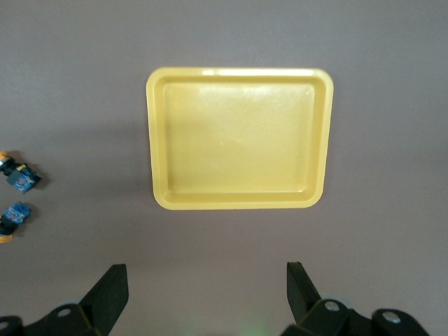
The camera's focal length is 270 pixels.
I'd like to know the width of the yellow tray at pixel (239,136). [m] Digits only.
0.329

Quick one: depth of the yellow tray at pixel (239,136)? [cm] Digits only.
52.4

